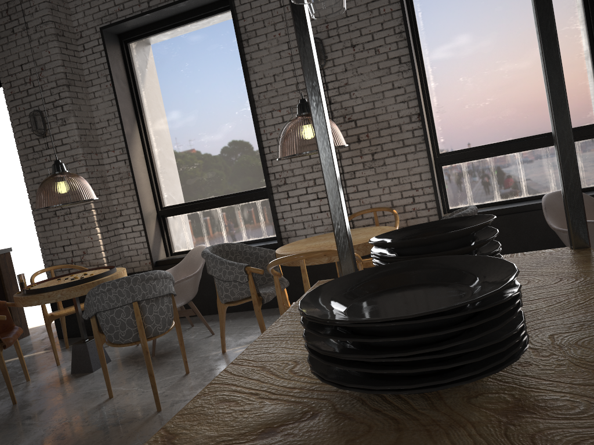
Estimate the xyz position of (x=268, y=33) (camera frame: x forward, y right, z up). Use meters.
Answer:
(5.14, -0.29, 1.79)

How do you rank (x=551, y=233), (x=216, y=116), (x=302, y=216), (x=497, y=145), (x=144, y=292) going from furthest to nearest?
1. (x=216, y=116)
2. (x=302, y=216)
3. (x=497, y=145)
4. (x=551, y=233)
5. (x=144, y=292)

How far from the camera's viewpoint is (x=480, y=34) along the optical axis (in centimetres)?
480

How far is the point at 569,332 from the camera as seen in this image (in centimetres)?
75

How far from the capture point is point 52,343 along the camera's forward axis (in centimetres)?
489

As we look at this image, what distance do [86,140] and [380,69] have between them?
3296mm

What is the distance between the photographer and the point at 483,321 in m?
0.59

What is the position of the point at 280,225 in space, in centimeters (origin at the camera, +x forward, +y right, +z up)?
(537, -17, -14)

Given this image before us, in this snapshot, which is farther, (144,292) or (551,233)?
(551,233)

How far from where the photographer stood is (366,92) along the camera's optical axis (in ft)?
16.1

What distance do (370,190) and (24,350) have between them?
425cm

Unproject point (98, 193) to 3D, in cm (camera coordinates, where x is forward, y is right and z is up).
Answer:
(577, -223, 20)

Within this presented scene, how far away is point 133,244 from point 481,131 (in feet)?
13.1

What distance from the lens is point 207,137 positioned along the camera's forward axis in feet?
19.1

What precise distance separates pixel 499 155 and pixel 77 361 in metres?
4.28

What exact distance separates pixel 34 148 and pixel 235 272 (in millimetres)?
3360

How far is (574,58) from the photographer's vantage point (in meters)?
4.59

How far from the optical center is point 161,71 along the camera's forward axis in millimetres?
5895

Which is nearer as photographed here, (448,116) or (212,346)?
(212,346)

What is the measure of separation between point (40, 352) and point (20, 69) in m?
3.12

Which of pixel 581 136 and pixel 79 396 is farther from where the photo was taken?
pixel 581 136

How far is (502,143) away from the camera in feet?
15.8

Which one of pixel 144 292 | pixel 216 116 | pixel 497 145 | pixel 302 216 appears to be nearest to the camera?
pixel 144 292
